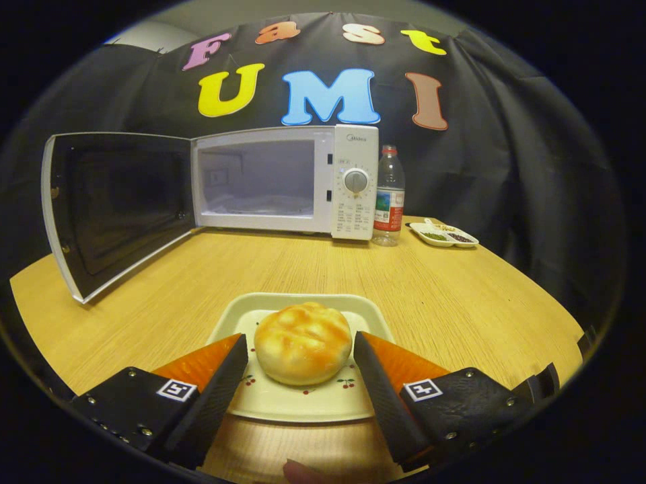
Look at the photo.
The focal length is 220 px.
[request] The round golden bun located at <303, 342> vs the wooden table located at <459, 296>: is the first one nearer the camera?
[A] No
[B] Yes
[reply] B
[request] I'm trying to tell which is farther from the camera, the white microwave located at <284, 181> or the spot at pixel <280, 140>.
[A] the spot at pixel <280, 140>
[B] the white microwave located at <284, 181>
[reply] B
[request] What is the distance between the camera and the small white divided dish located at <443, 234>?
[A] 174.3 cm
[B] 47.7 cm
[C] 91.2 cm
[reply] B
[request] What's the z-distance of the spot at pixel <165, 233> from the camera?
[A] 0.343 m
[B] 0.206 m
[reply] A
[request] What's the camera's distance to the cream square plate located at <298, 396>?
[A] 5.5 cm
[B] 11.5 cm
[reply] B
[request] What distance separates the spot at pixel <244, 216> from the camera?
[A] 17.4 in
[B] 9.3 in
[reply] A
